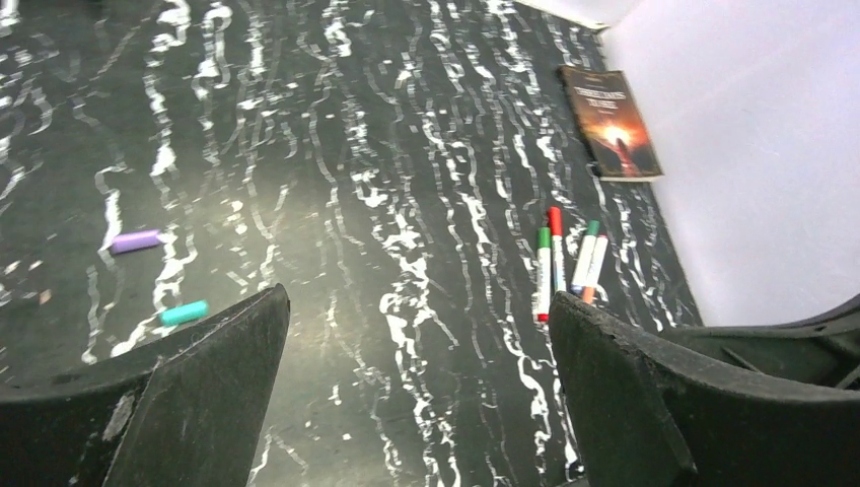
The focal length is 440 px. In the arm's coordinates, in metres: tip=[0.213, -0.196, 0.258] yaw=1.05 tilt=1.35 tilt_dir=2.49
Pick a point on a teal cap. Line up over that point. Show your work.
Teal cap: at (184, 312)
Spot straight below the gripper: (264, 388)
Error right in the picture ≈ -0.068 m
Error up in the picture ≈ 0.049 m
Picture right, in the arm's axes = (cos(yaw), sin(yaw)) = (cos(1.05), sin(1.05)) = (0.498, 0.867)
Picture up, in the arm's axes = (-sin(yaw), cos(yaw)) = (-0.867, 0.498)
Move = error right · picture right + error up · picture up = -0.068 · (0.498, 0.867) + 0.049 · (-0.867, 0.498) = (-0.076, -0.035) m
New position = tip + move = (0.213, -0.196) + (-0.076, -0.035) = (0.137, -0.231) m
Distance to move = √((-0.076)² + (-0.035)²) = 0.084 m
Already lined up (within 0.02 m)? 0.084 ≥ 0.02, so no
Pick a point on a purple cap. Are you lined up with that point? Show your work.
Purple cap: at (136, 241)
Spot straight below the gripper: (264, 388)
Error right in the picture ≈ -0.111 m
Error up in the picture ≈ 0.098 m
Picture right, in the arm's axes = (cos(yaw), sin(yaw)) = (cos(1.05), sin(1.05)) = (0.498, 0.867)
Picture up, in the arm's axes = (-sin(yaw), cos(yaw)) = (-0.867, 0.498)
Move = error right · picture right + error up · picture up = -0.111 · (0.498, 0.867) + 0.098 · (-0.867, 0.498) = (-0.140, -0.047) m
New position = tip + move = (0.213, -0.196) + (-0.140, -0.047) = (0.073, -0.243) m
Distance to move = √((-0.140)² + (-0.047)²) = 0.148 m
Lined up (within 0.02 m)? 0.148 ≥ 0.02, so no
